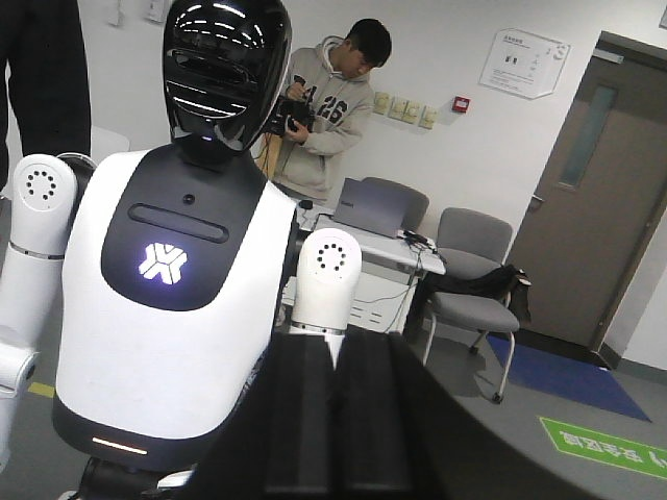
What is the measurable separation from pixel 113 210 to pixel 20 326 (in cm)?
27.1

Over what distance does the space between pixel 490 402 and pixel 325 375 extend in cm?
295.0

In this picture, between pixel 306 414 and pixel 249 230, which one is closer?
pixel 306 414

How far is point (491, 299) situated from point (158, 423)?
2.536 meters

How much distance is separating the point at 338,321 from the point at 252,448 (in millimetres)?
678

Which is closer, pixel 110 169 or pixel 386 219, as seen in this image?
pixel 110 169

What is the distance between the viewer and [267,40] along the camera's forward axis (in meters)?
0.644

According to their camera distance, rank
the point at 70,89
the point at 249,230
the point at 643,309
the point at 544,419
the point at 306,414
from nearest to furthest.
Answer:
the point at 306,414
the point at 249,230
the point at 70,89
the point at 544,419
the point at 643,309

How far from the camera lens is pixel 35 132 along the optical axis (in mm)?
1086

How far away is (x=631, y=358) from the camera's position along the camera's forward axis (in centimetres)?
366.2

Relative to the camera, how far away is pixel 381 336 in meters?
0.123

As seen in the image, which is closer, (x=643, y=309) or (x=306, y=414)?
(x=306, y=414)

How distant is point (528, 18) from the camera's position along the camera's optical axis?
10.448ft

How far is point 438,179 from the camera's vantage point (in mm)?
3436

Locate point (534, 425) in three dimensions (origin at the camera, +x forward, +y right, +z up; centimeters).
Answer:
(269.0, 105.2, -99.6)

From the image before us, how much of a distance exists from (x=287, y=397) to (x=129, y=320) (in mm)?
628

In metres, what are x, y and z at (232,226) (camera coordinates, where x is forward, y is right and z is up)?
(0.692, -0.132, 0.010)

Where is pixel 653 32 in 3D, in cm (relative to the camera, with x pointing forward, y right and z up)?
(319.1, 199.7, 125.0)

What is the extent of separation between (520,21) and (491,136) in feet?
2.339

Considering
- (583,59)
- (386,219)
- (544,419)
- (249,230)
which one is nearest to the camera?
(249,230)

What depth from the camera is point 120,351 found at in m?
0.674

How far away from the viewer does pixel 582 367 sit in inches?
142.81

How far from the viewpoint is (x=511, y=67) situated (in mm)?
3259
